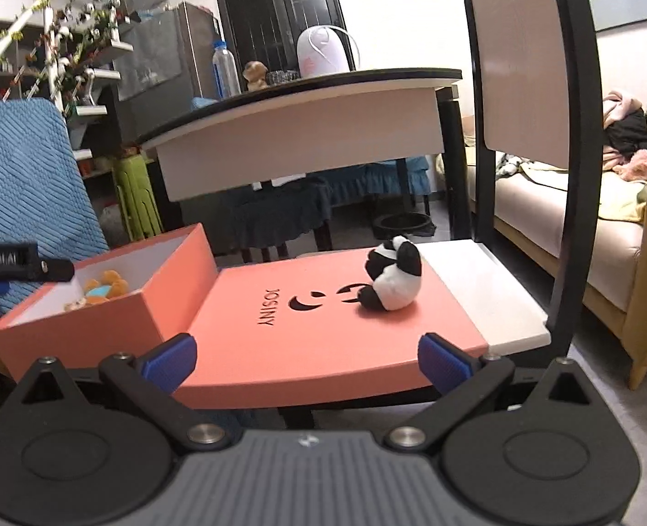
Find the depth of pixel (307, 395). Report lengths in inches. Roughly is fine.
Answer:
The depth of pixel (307, 395) is 12 inches.
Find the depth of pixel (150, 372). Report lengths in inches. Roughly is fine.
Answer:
The depth of pixel (150, 372) is 3 inches.
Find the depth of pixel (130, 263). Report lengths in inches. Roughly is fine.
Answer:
The depth of pixel (130, 263) is 24 inches.
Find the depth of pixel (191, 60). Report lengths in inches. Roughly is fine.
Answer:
The depth of pixel (191, 60) is 66 inches.
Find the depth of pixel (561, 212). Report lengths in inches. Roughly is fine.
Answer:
The depth of pixel (561, 212) is 32 inches.
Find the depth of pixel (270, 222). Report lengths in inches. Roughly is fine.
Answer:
The depth of pixel (270, 222) is 55 inches.
